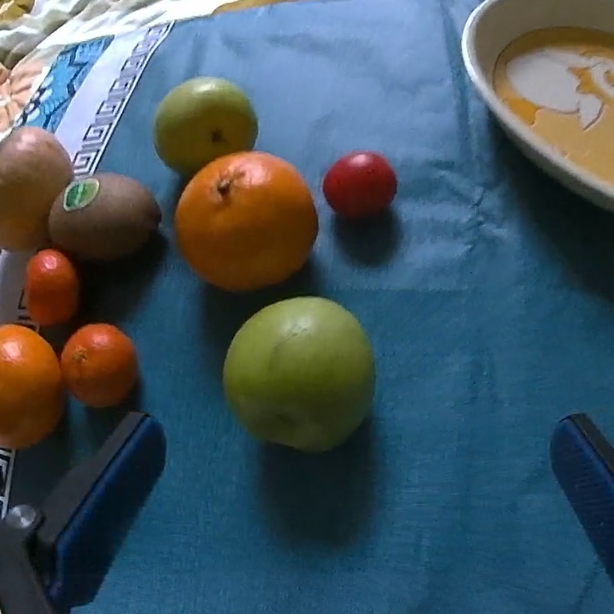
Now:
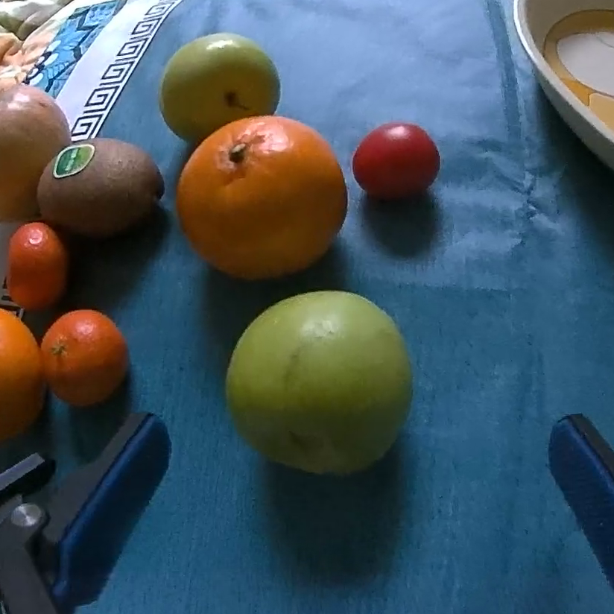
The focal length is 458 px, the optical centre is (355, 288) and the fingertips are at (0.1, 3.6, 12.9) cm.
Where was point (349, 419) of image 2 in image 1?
[323, 402]
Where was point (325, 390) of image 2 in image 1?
[301, 377]
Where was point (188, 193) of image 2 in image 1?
[184, 221]
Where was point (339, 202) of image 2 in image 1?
[311, 223]
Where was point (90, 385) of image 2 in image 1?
[107, 389]
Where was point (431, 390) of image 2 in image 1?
[395, 378]
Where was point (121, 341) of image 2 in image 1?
[131, 350]
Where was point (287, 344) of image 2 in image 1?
[270, 341]
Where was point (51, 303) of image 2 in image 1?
[66, 320]
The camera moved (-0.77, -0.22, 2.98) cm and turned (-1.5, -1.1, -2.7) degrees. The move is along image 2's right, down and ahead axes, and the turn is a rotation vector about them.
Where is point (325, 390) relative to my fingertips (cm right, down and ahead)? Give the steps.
Same point in image 1: (301, 377)
Lens distortion: small
Without the rotation = (301, 377) rotated by (1.5, 1.1, 2.7) degrees = (306, 362)
Parallax in y = 362 − 390 = -28 px
Pixels from centre = 362 − 288 = 74 px
Depth = (focal length × move down − pixels from centre × move ahead) / parallax = (458 × (-0.22) − 74 × 2.98) / (-28) = (-100.76 − 220.52) / (-28) = -321.28 / (-28) = 11.5 cm
Right of the camera = (x − centre x) × depth / focal length = (325 − 355) × 11.5 / 458 = -0.8 cm
Down from the camera = (y − centre y) × depth / focal length = (390 − 288) × 11.5 / 458 = 2.6 cm
From the fingertips = (right, down, depth) − fingertips = (-0.8, 2.6, 11.5) − (0.1, 3.6, 12.9) = (-0.9, -1.0, -1.4) cm
Would the fingertips close on that exact spot? maybe
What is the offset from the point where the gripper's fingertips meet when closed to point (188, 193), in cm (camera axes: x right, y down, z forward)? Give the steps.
Same point in image 1: (184, 221)
Lens distortion: too large to triangulate
Depth ≈ 14.4 cm
Right of the camera ≈ -5.6 cm
Down from the camera ≈ -3.2 cm
From the fingertips = (right, down, depth) − fingertips = (-5.6, -3.2, 14.4) − (0.1, 3.6, 12.9) = (-5.7, -6.8, 1.5) cm
Would the fingertips close on that exact spot? no
